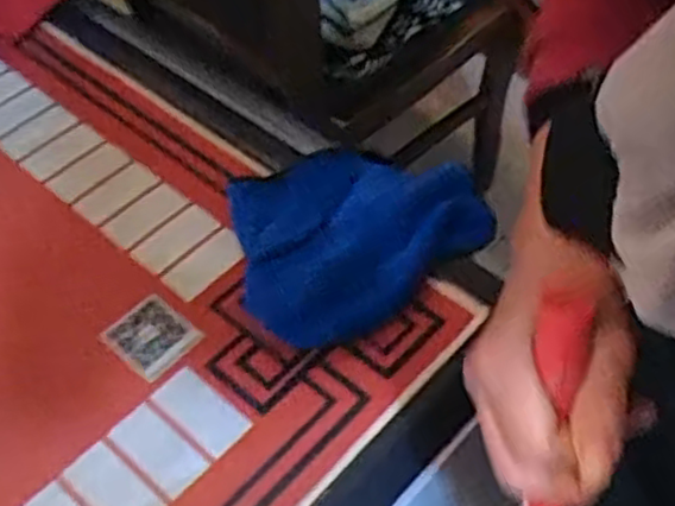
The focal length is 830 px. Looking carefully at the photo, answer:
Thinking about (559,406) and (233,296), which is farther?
(233,296)

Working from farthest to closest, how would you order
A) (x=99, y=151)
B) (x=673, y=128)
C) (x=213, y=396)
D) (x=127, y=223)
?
(x=99, y=151)
(x=127, y=223)
(x=213, y=396)
(x=673, y=128)

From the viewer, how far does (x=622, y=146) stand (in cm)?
31.3

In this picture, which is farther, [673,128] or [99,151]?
[99,151]

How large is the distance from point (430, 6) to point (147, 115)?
2.139 ft

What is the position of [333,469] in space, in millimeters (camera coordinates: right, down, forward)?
(-3, 134, 515)

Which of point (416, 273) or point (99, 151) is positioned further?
point (99, 151)

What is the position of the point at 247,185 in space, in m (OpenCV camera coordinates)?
(-0.069, -0.051, 0.636)

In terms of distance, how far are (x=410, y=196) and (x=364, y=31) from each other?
59.4cm

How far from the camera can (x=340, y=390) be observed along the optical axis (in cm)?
54.6

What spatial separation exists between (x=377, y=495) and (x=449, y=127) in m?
1.029

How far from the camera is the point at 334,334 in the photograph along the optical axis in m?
0.571

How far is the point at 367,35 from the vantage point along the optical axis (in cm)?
116.1

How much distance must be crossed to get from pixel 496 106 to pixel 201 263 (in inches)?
38.98

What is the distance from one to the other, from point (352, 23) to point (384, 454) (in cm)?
74.4

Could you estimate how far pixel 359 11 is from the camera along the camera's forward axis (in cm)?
113.1

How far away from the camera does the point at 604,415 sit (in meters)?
0.362

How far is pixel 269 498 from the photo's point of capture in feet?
1.660

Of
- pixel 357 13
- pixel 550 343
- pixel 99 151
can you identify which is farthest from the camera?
pixel 357 13

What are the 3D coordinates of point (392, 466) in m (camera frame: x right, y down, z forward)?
(0.034, 0.132, 0.518)

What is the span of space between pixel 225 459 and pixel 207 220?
201mm

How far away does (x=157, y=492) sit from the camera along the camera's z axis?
0.510 m

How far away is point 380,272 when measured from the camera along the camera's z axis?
591mm
